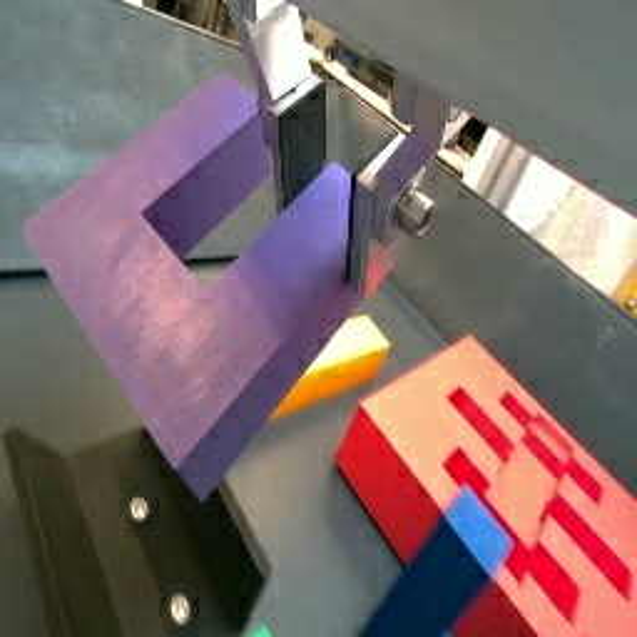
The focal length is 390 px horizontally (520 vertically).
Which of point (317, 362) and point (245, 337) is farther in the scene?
point (317, 362)

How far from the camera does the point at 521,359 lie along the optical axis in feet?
1.637

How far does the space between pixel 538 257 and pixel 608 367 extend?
0.405 ft

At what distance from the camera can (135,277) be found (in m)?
0.128

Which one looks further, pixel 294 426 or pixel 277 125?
pixel 294 426

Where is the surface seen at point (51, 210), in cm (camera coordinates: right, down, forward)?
(-9.4, -2.9, 13.9)

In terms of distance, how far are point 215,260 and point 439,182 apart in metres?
0.337

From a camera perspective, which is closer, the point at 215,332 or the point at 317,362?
the point at 215,332

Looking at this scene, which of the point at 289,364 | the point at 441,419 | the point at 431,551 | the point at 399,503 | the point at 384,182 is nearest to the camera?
the point at 384,182

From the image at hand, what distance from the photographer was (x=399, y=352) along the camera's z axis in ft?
1.595

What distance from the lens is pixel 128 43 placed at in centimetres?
39.0

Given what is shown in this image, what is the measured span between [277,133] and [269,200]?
1.250ft

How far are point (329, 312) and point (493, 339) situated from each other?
45.2 centimetres

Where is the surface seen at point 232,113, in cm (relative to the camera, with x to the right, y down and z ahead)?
(-3.3, -6.5, 16.3)

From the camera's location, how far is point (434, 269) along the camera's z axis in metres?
0.566

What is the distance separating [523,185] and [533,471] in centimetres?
36.7

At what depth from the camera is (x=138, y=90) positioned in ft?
1.292

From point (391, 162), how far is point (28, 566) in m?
0.228

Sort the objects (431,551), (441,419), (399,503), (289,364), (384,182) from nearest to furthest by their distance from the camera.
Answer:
(384,182) < (289,364) < (431,551) < (399,503) < (441,419)

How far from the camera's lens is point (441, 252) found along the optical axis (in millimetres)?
561

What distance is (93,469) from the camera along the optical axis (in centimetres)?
23.3

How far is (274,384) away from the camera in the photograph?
12.8 centimetres

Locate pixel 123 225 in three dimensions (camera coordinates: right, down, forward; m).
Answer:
(-0.067, -0.025, 0.136)
